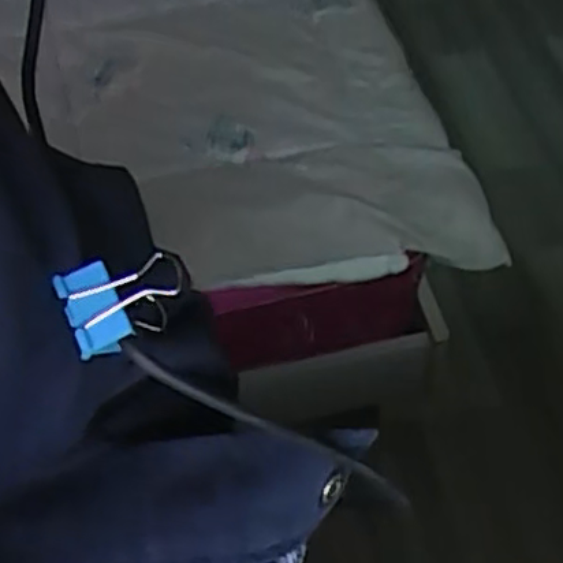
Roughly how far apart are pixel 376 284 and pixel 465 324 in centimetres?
23.4

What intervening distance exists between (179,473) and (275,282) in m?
0.75

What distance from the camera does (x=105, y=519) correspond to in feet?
0.91

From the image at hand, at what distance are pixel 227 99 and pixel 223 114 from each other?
0.82 inches

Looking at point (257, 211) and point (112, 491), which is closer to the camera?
point (112, 491)

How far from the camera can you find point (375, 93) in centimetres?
114.3

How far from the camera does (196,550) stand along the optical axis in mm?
269

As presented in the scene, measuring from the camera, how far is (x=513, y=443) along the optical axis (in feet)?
4.20

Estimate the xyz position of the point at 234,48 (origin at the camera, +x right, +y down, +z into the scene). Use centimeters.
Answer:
(-6.2, -30.9, 115.3)

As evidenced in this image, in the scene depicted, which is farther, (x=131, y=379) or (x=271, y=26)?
(x=271, y=26)

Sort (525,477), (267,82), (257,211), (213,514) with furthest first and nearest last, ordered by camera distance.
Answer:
(525,477), (267,82), (257,211), (213,514)

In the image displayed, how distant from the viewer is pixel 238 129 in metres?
1.13

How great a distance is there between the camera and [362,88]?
1144 mm

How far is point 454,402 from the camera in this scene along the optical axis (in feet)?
4.19

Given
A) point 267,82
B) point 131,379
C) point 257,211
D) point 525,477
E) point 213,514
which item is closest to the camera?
point 213,514

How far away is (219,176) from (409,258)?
0.811 feet

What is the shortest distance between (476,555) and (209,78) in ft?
2.53

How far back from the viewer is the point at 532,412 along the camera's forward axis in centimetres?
128.9

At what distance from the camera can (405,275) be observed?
1079 millimetres

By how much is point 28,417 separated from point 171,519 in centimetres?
5.6

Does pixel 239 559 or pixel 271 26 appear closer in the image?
pixel 239 559

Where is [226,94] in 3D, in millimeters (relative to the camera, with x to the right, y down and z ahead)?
(-73, -250, 1165)

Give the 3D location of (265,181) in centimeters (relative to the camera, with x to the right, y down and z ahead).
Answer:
(-1.8, -11.9, 102.9)
